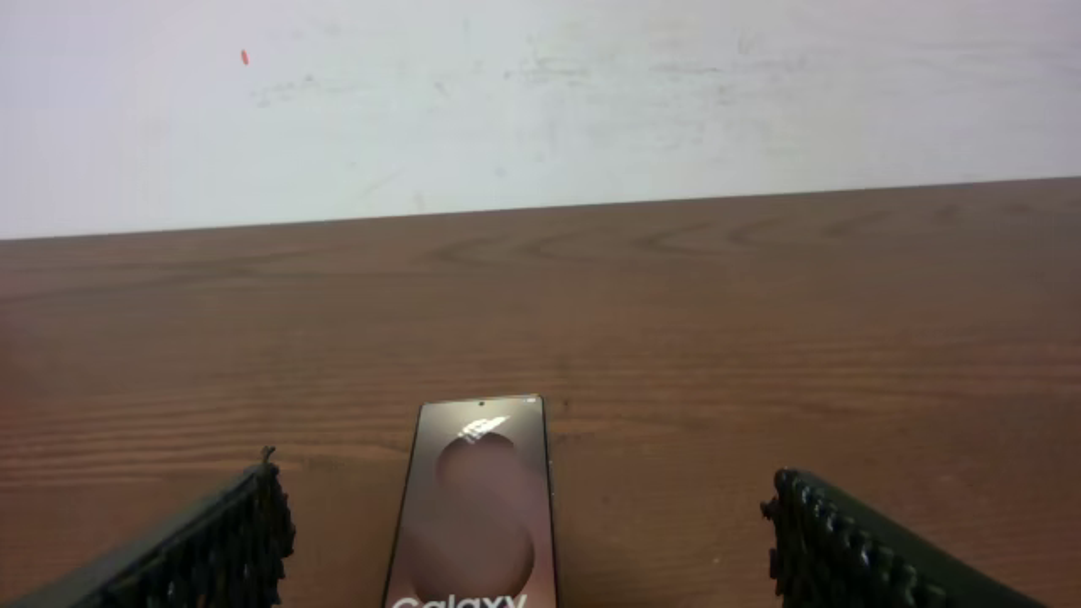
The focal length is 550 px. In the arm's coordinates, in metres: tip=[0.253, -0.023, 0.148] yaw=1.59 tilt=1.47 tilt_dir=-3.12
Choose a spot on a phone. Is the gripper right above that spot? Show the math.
Phone: at (475, 539)
Going straight down, the gripper lands: below the image
Offset right in the image: about -0.034 m
Offset up in the image: about 0.102 m
Image right, in the arm's axes = (cos(yaw), sin(yaw)) = (cos(1.59), sin(1.59)) = (-0.019, 1.000)
Image up, in the arm's axes = (-sin(yaw), cos(yaw)) = (-1.000, -0.019)
Move = offset right * image right + offset up * image up = -0.034 * (-0.019, 1.000) + 0.102 * (-1.000, -0.019) = (-0.101, -0.036) m
Goal = tip + move = (0.253, -0.023) + (-0.101, -0.036) = (0.152, -0.059) m
Length of the move = sqrt((-0.101)^2 + (-0.036)^2) = 0.107 m
Lined up (within 0.02 m)? 0.107 >= 0.02, so no
